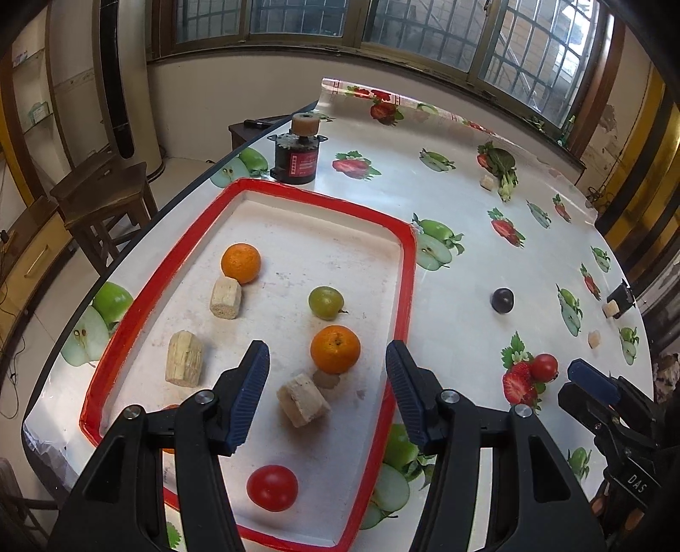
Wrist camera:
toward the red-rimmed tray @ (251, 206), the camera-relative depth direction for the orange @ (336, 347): farther
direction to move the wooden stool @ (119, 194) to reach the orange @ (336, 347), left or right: right
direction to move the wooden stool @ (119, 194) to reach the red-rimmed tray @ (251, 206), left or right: right
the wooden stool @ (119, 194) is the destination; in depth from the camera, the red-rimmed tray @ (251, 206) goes farther
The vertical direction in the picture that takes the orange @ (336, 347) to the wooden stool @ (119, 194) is up.
